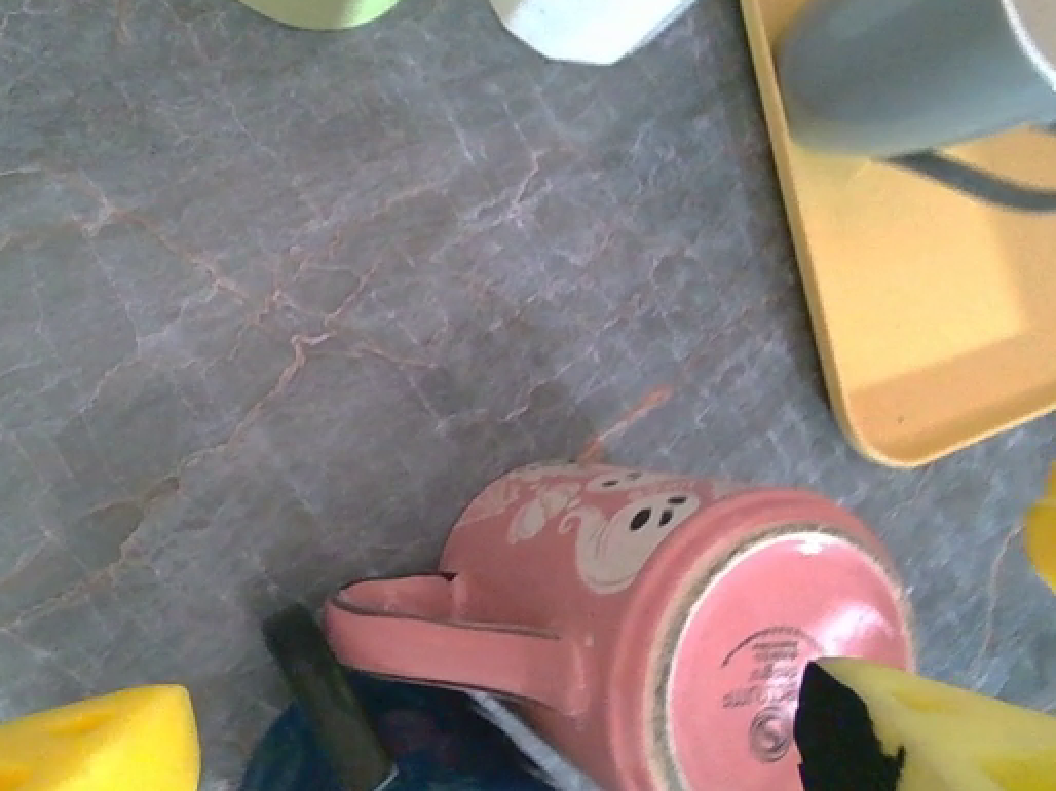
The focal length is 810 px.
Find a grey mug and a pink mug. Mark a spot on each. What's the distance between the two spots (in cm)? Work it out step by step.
Grey mug: pixel (978, 21), depth ≈ 22.8 cm
Pink mug: pixel (650, 611), depth ≈ 16.9 cm
Offset across the image ≈ 18.5 cm
Depth offset = 22.8 − 16.9 = 5.9 cm
Total distance = √(offset across the image² + depth offset²) = √(18.5² + 5.9²) = 19.4 cm
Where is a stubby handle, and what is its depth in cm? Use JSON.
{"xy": [395, 627], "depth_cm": 20.1}
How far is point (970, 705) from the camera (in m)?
0.076
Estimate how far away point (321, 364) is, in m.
0.255
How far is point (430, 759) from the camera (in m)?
0.199
